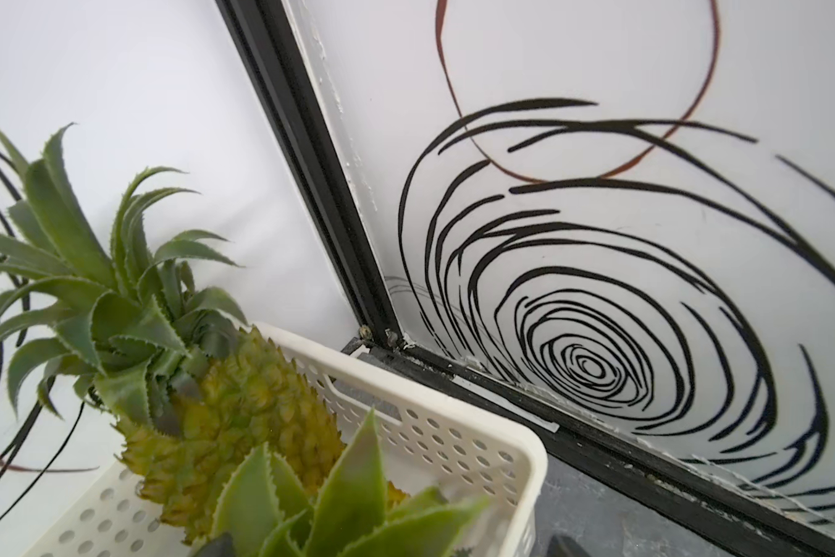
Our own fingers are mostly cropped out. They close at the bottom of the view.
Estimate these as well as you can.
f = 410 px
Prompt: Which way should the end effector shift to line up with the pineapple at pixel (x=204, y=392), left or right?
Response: left

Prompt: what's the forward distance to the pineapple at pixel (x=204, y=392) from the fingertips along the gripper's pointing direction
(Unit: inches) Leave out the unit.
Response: 4.1

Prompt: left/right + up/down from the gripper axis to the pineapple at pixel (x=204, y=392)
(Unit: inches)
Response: left: 3.7 / down: 1.3

